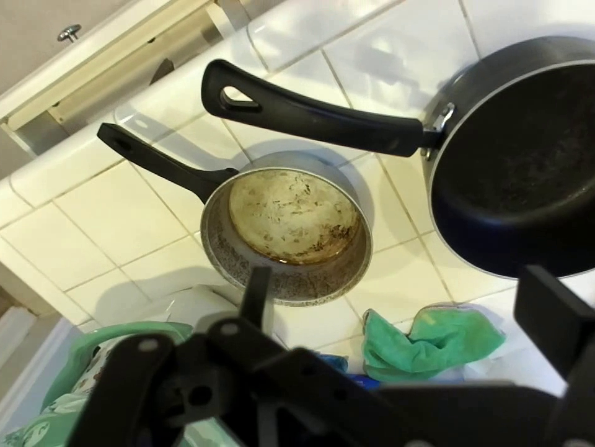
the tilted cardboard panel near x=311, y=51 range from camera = Not visible
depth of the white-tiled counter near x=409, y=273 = 514 mm
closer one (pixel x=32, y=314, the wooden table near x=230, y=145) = No wooden table in view
